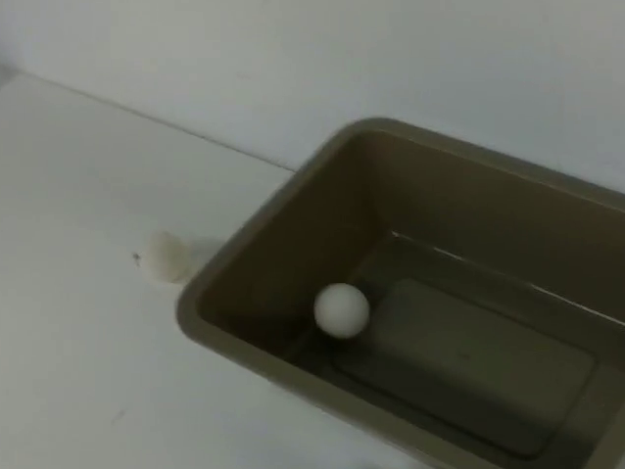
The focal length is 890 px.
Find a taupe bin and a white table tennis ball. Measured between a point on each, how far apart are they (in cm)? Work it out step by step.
Taupe bin: pixel (539, 280), depth ≈ 67.0 cm
White table tennis ball: pixel (343, 309), depth ≈ 64.0 cm
Offset across the image ≈ 14.7 cm
Depth offset = 67.0 − 64.0 = 3.0 cm
Distance = √(offset across the image² + depth offset²) = √(14.7² + 3.0²) = 15.0 cm
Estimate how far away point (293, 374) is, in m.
0.55
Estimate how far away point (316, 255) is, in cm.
65.9
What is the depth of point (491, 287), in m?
0.69
